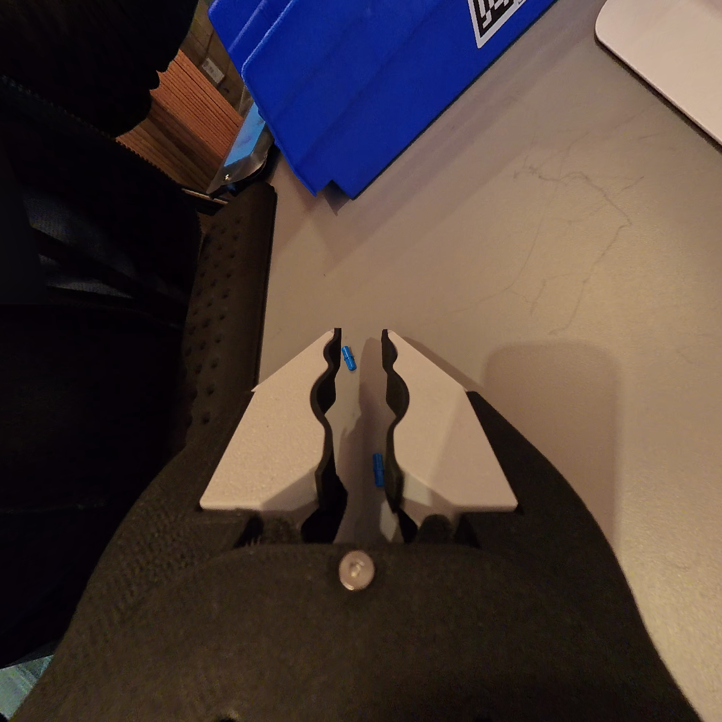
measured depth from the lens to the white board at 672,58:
13.5 centimetres
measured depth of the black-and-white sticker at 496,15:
17.4 centimetres
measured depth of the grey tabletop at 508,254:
15.4 centimetres
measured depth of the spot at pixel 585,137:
15.0 centimetres
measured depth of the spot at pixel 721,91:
12.1 centimetres
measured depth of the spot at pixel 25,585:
18.7 centimetres
